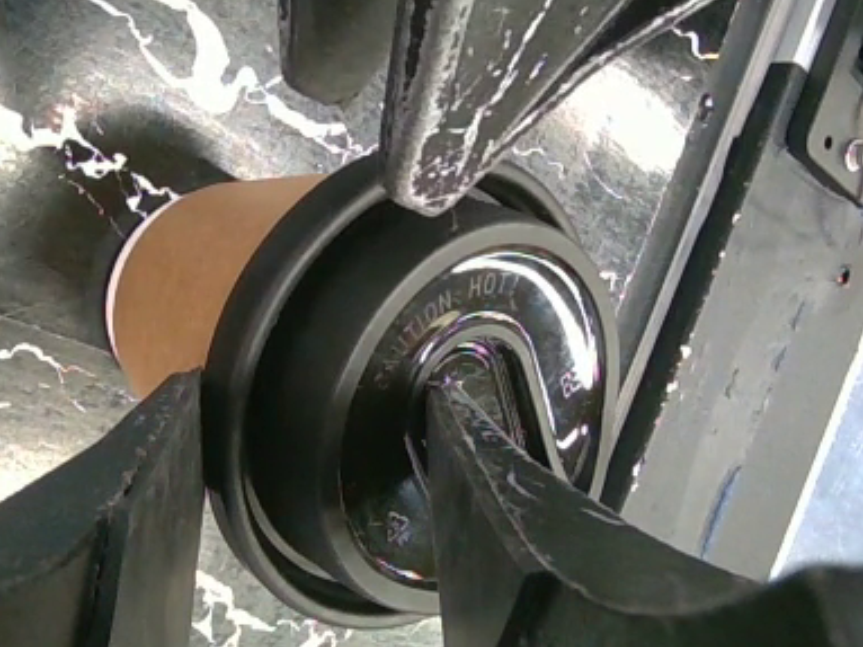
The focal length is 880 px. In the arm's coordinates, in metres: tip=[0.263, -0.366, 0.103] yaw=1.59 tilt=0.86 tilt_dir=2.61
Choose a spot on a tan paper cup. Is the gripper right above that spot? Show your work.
Tan paper cup: at (179, 269)
Spot straight below the gripper: (323, 404)
Offset right in the picture ≈ -0.009 m
Offset up in the picture ≈ 0.018 m
Picture right, in the arm's axes = (cos(yaw), sin(yaw)) = (cos(1.59), sin(1.59)) = (-0.019, 1.000)
Picture up, in the arm's axes = (-sin(yaw), cos(yaw)) = (-1.000, -0.019)
Move = offset right × picture right + offset up × picture up = -0.009 × (-0.019, 1.000) + 0.018 × (-1.000, -0.019) = (-0.018, -0.009) m
Goal = tip + move = (0.263, -0.366) + (-0.018, -0.009) = (0.245, -0.375) m
Distance to move = √((-0.018)² + (-0.009)²) = 0.02012 m
Lined up (within 0.02 m)? 0.02012 ≥ 0.02, so no
